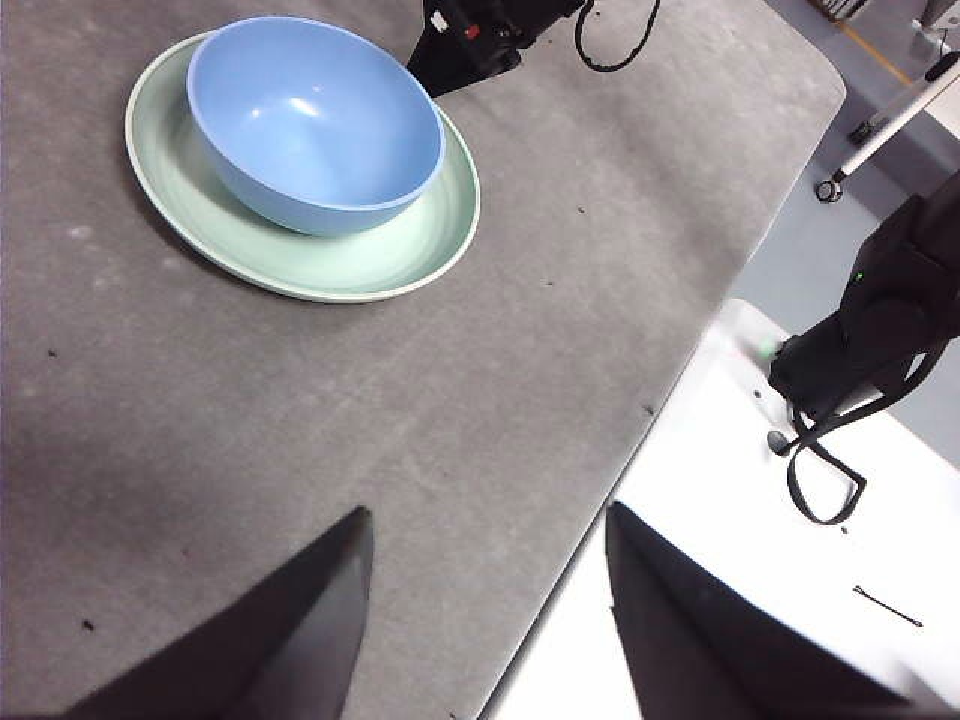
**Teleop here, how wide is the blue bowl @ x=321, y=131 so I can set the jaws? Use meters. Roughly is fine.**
0.13 m.

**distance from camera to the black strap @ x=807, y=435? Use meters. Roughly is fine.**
0.47 m.

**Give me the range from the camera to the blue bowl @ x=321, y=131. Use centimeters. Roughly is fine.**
42 cm.

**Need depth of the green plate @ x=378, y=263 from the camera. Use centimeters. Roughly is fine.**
40 cm.

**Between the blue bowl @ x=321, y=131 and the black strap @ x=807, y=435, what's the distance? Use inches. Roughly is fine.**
15 in.

